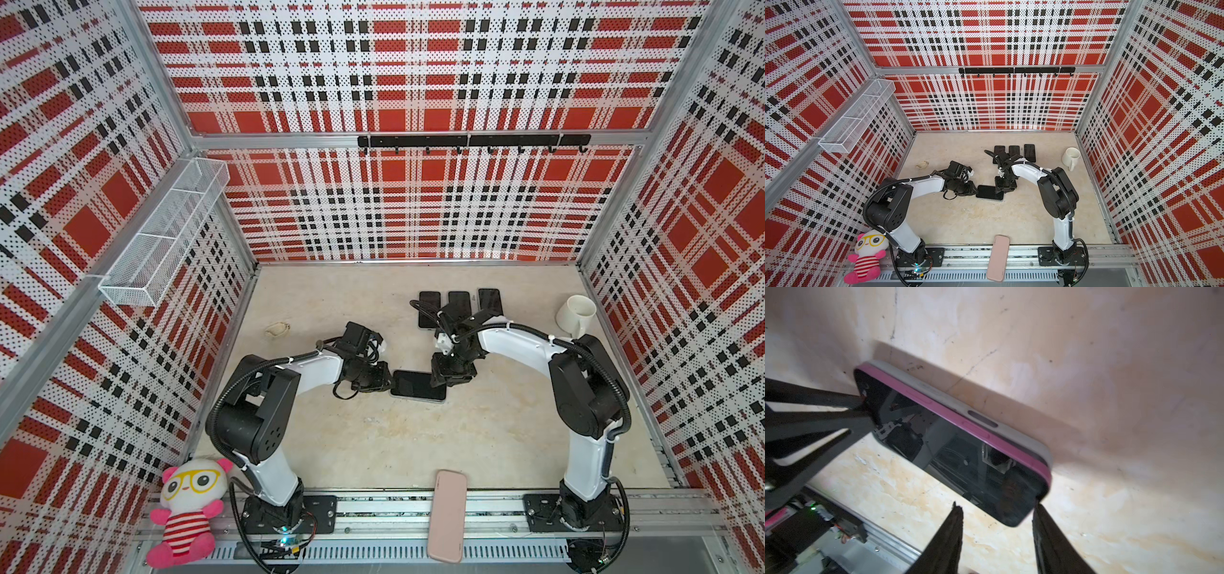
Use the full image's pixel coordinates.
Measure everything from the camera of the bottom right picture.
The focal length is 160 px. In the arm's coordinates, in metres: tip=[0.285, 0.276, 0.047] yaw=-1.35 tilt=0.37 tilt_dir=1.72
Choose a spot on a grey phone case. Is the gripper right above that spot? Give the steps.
Grey phone case: pixel (1013, 433)
Where the gripper would land: (1003, 499)
Gap right in the image ≈ 0.002 m
Gap up in the image ≈ 0.041 m
Image right, in the arm's axes = (cos(yaw), sin(yaw)) = (cos(-1.35), sin(-1.35)) = (0.219, -0.976)
Image up, in the arm's axes = (-sin(yaw), cos(yaw)) = (0.976, 0.219)
Move = gap right × image right + gap up × image up = 0.002 × (0.219, -0.976) + 0.041 × (0.976, 0.219) = (0.040, 0.007) m
New position = tip + move = (0.285, 0.276) + (0.040, 0.007) = (0.325, 0.283) m
Length of the move = √(0.040² + 0.007²) = 0.041 m
Lined up (within 0.02 m)? 0.041 ≥ 0.02, so no
